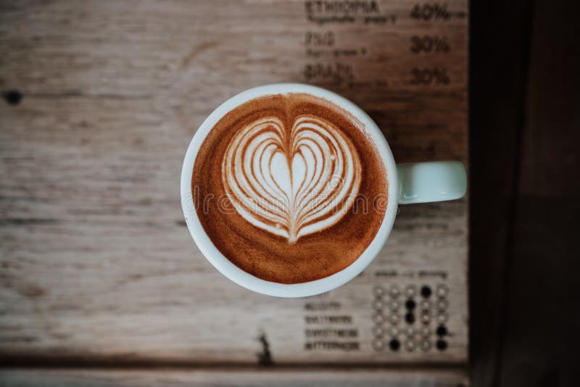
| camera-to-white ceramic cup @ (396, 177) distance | 22 centimetres. |
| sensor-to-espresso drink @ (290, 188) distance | 24 centimetres. |
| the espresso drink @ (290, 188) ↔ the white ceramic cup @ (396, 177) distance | 5 centimetres. |
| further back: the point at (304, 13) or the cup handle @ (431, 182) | The point at (304, 13). |
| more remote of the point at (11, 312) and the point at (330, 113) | The point at (11, 312). |
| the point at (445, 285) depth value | 26 centimetres. |
